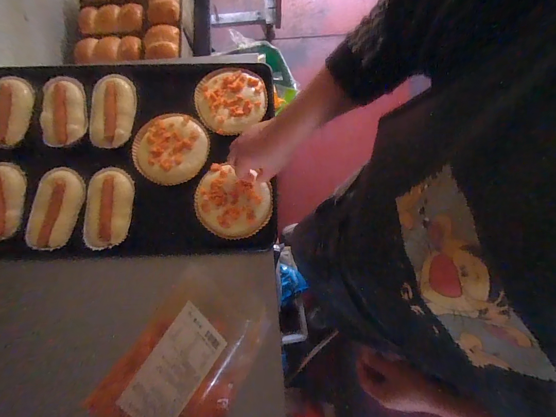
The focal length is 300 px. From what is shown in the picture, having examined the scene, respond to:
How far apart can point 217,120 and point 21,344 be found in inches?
21.61

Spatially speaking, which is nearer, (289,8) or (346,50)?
(346,50)

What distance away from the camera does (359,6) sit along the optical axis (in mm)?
1754

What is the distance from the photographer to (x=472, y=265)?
0.691ft

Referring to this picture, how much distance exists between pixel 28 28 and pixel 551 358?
3.904ft

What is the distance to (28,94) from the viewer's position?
2.059ft

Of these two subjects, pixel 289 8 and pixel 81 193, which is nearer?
pixel 81 193

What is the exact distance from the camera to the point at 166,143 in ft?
1.948

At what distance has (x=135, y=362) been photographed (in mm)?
505

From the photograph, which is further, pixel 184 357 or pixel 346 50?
pixel 184 357

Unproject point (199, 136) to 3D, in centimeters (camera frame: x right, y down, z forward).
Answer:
(-16.1, -14.8, 60.4)

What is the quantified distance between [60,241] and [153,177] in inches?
8.10

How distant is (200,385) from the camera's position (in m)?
0.444

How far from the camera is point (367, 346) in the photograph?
50.2cm

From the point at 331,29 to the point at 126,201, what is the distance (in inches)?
65.73

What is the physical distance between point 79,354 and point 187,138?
17.75 inches

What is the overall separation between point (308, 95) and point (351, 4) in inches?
68.07

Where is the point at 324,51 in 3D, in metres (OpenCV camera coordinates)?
(0.271, -0.914, 1.717)

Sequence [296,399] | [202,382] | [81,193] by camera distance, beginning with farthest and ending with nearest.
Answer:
1. [296,399]
2. [81,193]
3. [202,382]

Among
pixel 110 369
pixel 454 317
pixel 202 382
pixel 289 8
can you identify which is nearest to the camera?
pixel 454 317

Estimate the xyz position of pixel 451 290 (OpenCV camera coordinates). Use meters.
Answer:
(0.137, 0.065, 0.233)

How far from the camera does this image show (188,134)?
0.600 meters

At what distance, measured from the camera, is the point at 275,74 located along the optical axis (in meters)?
1.180
